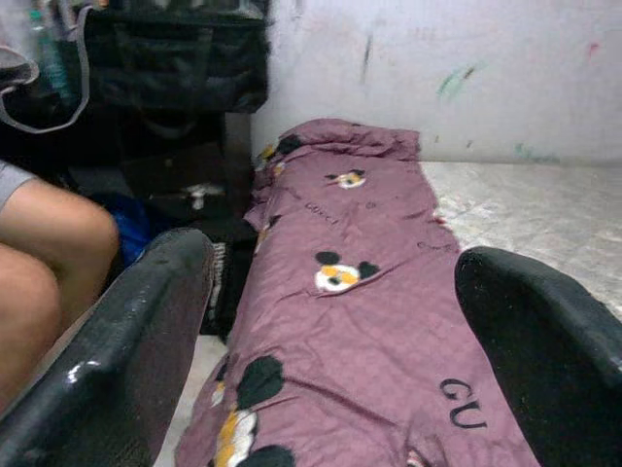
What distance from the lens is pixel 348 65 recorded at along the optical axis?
49.85 inches

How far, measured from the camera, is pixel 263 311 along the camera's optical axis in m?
0.680

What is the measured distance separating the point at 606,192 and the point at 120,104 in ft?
4.397

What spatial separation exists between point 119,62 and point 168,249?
0.976m

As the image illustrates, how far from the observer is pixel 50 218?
68.7 cm

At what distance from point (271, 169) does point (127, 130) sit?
1.484 ft

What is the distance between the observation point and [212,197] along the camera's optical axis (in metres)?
1.103

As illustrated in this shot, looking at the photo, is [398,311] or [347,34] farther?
[347,34]

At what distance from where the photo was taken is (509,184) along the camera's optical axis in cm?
120.0

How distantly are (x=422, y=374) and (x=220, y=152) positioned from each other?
741 mm

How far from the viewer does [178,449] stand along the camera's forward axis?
853 millimetres

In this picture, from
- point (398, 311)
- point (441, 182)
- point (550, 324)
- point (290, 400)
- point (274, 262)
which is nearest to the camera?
point (550, 324)

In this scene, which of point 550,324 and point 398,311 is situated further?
point 398,311

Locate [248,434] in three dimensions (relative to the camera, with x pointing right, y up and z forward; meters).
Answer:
(-0.082, -0.251, 0.491)

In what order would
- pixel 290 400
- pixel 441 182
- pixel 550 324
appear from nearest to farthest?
1. pixel 550 324
2. pixel 290 400
3. pixel 441 182

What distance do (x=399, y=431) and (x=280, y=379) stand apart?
172 millimetres

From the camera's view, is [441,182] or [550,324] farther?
[441,182]

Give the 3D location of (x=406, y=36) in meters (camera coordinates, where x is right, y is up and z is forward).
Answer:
(0.286, 0.605, 1.226)

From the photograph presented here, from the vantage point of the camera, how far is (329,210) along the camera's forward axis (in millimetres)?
973

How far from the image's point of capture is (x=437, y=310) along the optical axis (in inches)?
26.29

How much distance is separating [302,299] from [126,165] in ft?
2.138

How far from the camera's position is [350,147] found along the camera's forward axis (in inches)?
50.51

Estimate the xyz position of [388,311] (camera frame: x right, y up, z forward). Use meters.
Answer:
(0.124, -0.133, 0.666)
